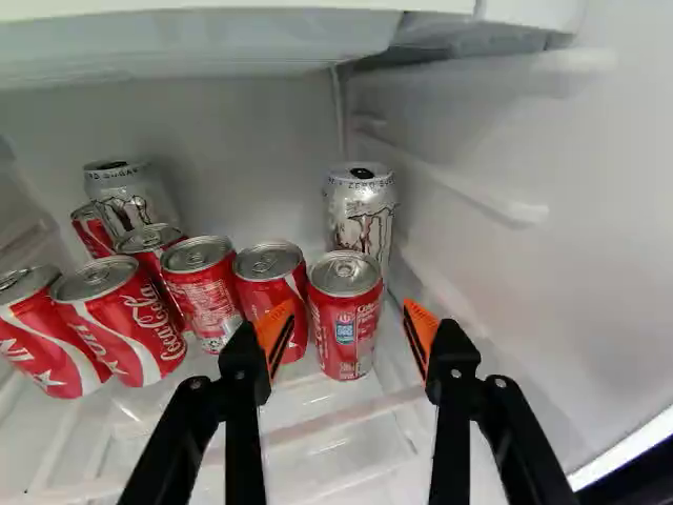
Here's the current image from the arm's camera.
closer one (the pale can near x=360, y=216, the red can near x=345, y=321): the red can
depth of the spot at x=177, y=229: 24.1 cm
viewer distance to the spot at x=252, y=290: 17.9 cm
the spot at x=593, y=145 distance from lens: 9.3 cm
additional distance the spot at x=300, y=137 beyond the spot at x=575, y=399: 21.6 cm
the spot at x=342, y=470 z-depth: 31.0 cm
